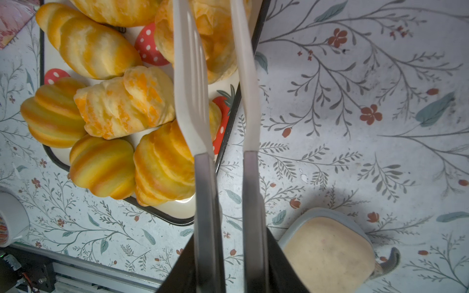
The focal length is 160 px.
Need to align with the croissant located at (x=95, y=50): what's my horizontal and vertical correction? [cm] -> left: 14.5 cm, then up: 9.3 cm
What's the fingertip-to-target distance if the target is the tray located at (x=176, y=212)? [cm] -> approximately 15.1 cm
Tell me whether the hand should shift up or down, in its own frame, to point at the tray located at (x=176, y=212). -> down
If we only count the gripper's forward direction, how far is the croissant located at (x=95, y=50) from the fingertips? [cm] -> approximately 12.9 cm
